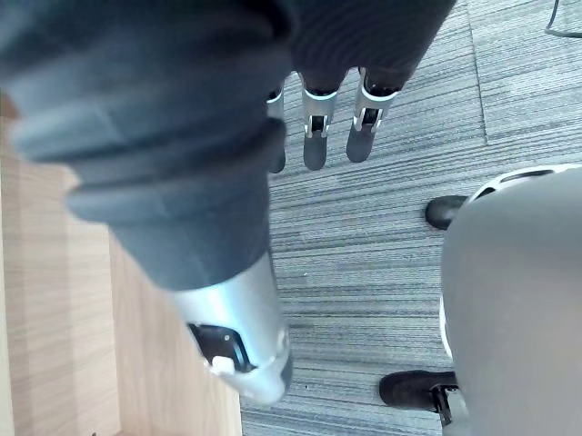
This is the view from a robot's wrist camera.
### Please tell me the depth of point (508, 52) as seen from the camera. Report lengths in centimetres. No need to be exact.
50 centimetres.

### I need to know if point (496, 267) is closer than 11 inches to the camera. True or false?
True.

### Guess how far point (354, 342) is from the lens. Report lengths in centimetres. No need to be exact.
60 centimetres.

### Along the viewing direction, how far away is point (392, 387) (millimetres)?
561 millimetres.

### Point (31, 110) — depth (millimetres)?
44 millimetres.

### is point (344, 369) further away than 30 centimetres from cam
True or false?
True.

